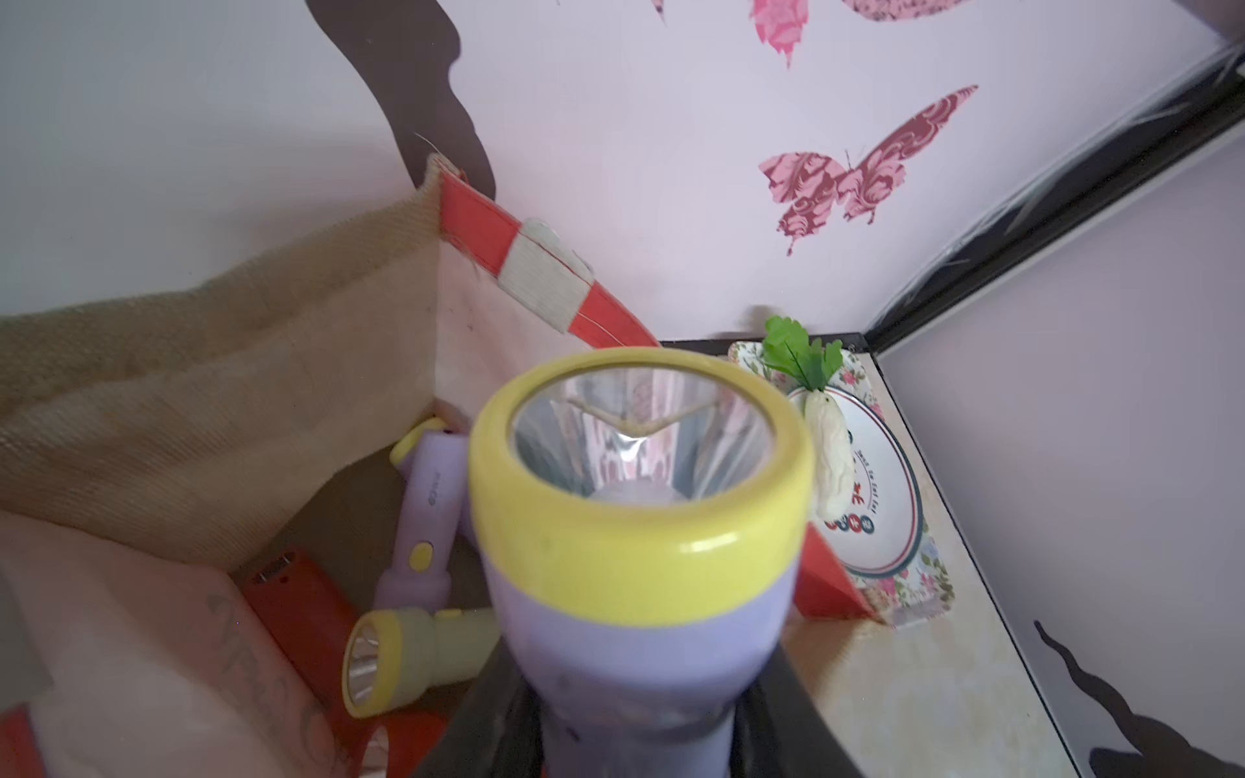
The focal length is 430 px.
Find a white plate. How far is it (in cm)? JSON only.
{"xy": [875, 536], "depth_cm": 47.3}
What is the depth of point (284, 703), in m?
0.23
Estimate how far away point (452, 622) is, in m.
0.26
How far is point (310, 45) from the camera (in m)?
0.21
